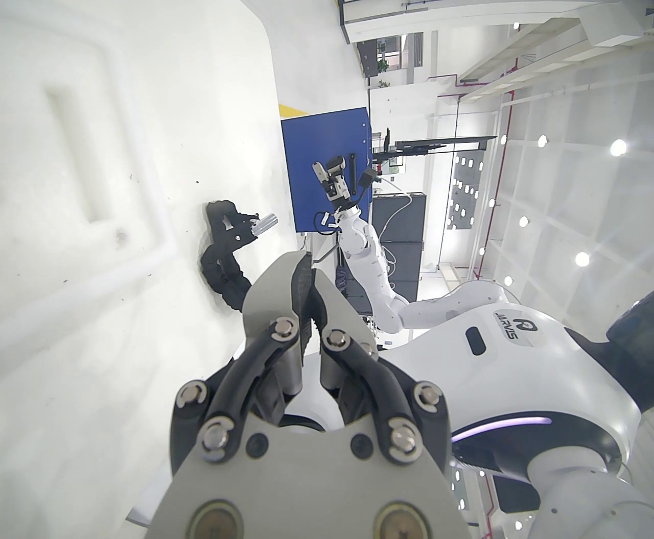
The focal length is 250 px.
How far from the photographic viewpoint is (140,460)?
0.25 m

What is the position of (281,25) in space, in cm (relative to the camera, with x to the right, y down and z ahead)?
(-27.3, -217.6, 201.0)

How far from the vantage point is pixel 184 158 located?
314 mm

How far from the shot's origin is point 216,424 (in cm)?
6.1

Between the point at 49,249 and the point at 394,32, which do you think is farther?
the point at 394,32

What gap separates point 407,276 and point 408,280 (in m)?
0.08

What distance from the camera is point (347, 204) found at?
26.85 inches

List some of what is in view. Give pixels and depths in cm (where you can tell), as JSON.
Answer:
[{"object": "black flexible cable lock", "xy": [226, 246]}, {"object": "white rectangular foam tray", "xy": [134, 127], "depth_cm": 24.2}]

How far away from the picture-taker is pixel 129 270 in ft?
0.75

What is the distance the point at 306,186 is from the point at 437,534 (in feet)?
3.07

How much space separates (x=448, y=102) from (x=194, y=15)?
732.9 centimetres

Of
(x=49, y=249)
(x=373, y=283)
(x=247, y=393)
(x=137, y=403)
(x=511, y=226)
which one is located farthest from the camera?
(x=511, y=226)

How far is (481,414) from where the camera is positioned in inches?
13.33

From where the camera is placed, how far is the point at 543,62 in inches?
149.00

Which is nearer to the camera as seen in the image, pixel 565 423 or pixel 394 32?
pixel 565 423

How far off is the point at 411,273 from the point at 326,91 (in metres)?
2.92

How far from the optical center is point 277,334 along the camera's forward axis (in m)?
0.09

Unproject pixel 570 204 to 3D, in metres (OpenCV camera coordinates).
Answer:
(4.482, -1.196, 3.925)
